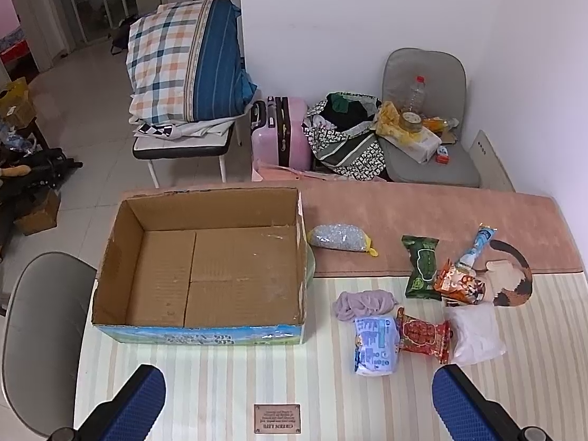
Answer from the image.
If the robot picked up the lilac cloth @ x=364, y=305, which horizontal direction would it need to carry it to reach the orange bag @ x=460, y=282? right
right or left: where does the empty cardboard box @ x=201, y=266 have to go to get to the red snack bag @ x=422, y=336? right
which way must the loaded grey chair @ x=428, y=123 travel sideways to end up centred in the photo? left
Left or right: in which direction does the blue tube @ x=476, y=244 need to move to be horizontally centred, with the camera kept still? left
